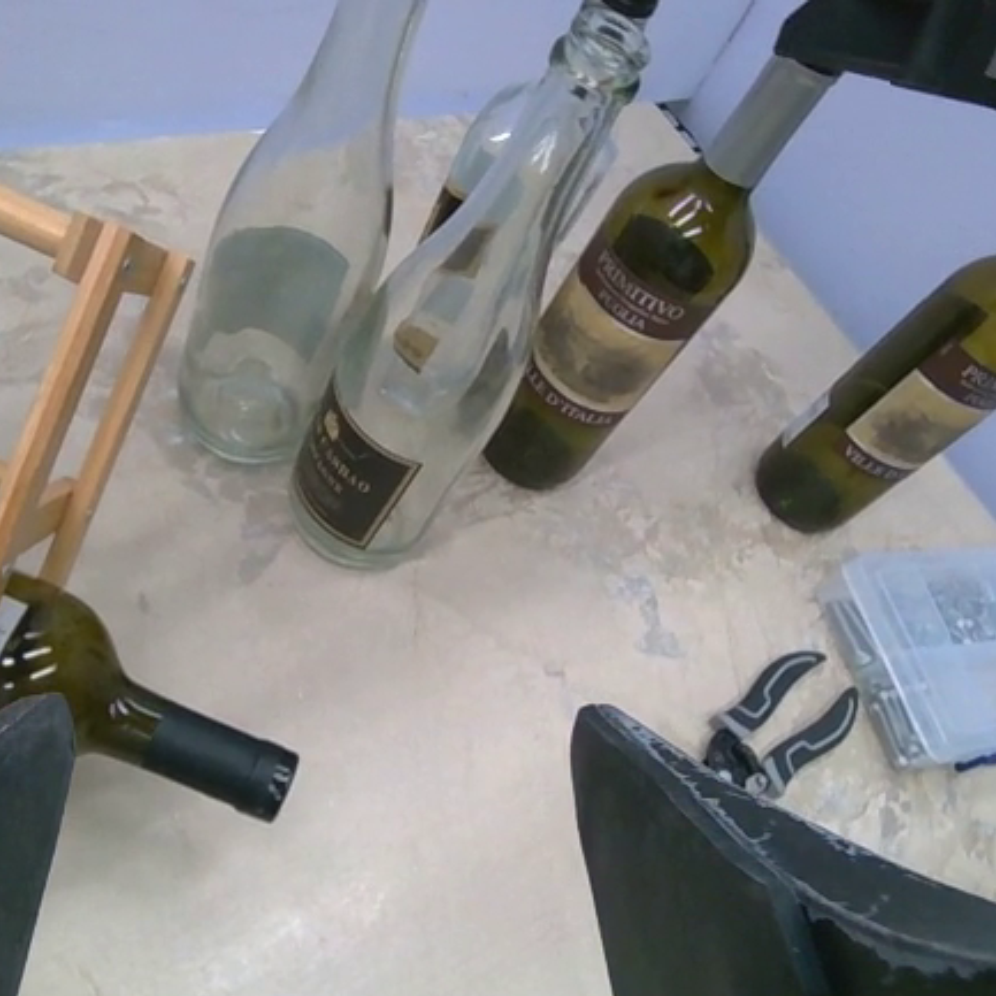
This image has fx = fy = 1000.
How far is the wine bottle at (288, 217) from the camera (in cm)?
44.6
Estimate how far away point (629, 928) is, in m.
0.116
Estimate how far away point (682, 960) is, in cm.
9.8
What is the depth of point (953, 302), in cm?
54.5
